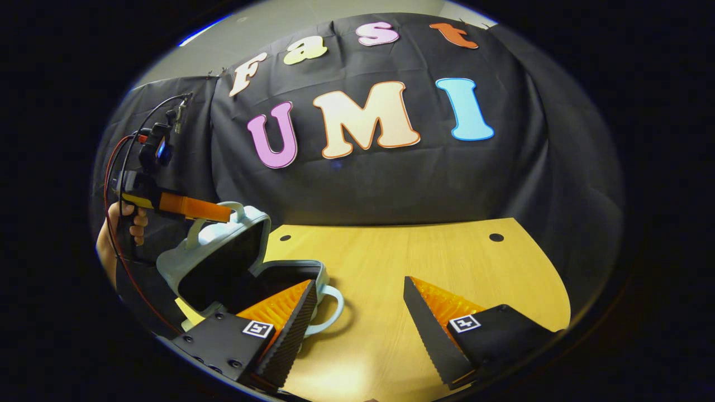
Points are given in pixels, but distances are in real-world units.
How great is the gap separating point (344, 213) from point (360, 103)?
1.717ft

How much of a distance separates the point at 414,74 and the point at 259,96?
72.9 cm

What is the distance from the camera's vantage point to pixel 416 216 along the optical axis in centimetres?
70.3

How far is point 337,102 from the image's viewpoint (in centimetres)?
59.7

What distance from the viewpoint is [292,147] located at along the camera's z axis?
690 mm

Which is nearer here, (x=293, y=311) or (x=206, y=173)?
(x=293, y=311)

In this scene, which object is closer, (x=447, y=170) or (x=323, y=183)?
(x=447, y=170)

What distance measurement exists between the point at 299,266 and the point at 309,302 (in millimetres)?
368

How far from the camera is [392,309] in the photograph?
0.340 metres

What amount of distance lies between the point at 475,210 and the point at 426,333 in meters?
0.717

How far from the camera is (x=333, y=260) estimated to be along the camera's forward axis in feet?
1.863

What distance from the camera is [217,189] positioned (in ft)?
2.954

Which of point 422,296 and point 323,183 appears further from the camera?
point 323,183

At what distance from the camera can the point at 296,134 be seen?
0.673 m

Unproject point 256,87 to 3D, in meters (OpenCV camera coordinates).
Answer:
(-0.523, -0.699, 0.623)

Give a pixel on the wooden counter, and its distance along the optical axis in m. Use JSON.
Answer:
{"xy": [424, 257], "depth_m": 0.502}

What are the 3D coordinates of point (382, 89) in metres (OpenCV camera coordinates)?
(0.098, -0.512, 0.553)

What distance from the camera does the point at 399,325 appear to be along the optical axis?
0.952 feet
